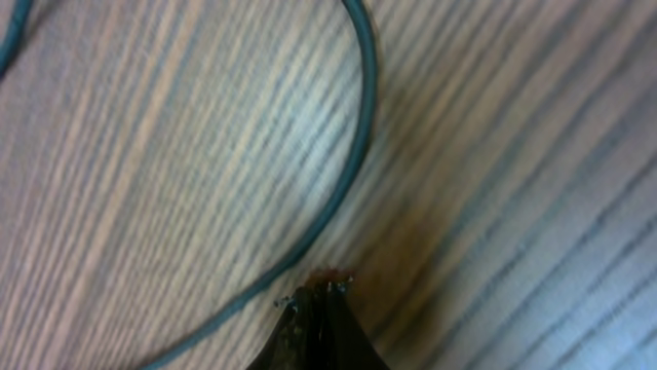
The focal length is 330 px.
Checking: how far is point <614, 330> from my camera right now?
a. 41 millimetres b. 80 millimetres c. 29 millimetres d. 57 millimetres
b.
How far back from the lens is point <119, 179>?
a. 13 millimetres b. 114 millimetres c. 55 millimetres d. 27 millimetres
b.
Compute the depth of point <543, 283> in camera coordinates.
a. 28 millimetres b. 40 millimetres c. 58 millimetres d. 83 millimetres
d.
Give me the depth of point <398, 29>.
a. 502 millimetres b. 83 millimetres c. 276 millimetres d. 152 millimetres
b.
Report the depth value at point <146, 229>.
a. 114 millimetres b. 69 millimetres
a.
